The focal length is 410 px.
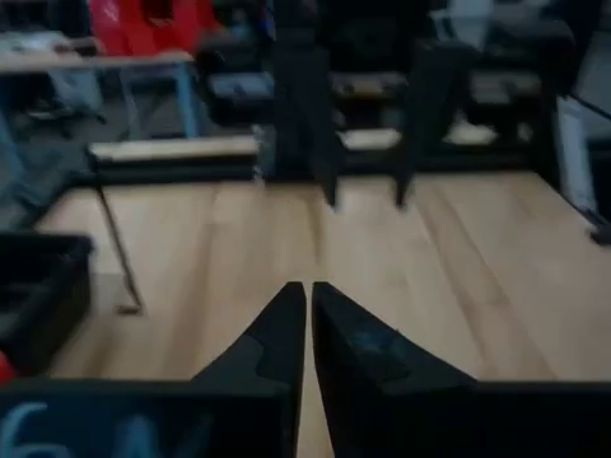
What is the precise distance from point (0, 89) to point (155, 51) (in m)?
1.41

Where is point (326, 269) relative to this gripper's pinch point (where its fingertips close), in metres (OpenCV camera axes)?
(0.020, 0.025, 0.355)

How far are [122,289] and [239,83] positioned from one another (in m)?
0.25

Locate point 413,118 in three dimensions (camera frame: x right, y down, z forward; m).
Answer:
(0.049, -0.051, 0.196)

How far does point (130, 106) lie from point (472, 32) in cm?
404.6

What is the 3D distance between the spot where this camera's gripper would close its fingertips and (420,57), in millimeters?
143

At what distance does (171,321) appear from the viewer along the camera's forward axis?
402 millimetres

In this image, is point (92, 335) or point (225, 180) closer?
point (92, 335)

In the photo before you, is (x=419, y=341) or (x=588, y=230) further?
(x=588, y=230)

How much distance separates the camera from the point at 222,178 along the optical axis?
0.66 meters

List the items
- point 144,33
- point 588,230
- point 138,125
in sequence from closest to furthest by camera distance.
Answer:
point 588,230 → point 144,33 → point 138,125

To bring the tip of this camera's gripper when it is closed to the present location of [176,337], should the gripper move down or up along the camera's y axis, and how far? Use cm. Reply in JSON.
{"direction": "down", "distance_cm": 8.4}

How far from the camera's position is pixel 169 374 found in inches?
13.71

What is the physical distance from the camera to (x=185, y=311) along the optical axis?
1.358ft

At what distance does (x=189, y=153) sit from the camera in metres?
0.73

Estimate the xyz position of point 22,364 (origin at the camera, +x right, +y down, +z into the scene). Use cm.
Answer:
(-18.9, 9.1, 25.9)

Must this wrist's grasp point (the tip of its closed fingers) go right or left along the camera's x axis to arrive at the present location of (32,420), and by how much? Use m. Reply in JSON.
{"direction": "left", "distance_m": 0.025}

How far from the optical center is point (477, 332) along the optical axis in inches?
15.11

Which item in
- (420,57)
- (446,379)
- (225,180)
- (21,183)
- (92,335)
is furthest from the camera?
(21,183)

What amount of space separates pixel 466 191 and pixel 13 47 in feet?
9.76

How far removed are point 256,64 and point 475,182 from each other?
1.645 feet

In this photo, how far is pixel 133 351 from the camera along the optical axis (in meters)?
0.37

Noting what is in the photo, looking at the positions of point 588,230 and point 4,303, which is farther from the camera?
point 588,230

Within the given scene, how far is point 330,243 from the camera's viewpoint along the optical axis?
505mm

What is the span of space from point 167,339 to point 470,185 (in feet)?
1.55

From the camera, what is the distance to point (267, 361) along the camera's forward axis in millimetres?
64

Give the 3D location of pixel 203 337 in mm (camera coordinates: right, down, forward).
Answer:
(-98, 103, 383)
